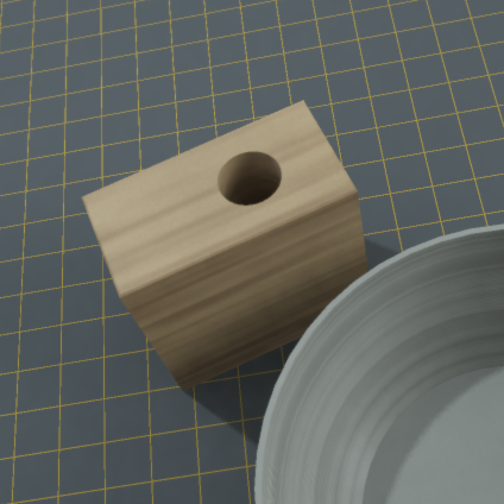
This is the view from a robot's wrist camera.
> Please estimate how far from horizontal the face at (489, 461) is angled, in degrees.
approx. 0 deg
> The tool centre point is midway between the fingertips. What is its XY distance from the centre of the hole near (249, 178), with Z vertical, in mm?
approx. 75 mm
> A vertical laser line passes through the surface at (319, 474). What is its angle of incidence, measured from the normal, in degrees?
approx. 55 deg
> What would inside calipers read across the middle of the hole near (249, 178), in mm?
approx. 16 mm
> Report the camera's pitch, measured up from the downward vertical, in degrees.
approx. 32 deg
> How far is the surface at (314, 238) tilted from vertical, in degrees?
approx. 0 deg
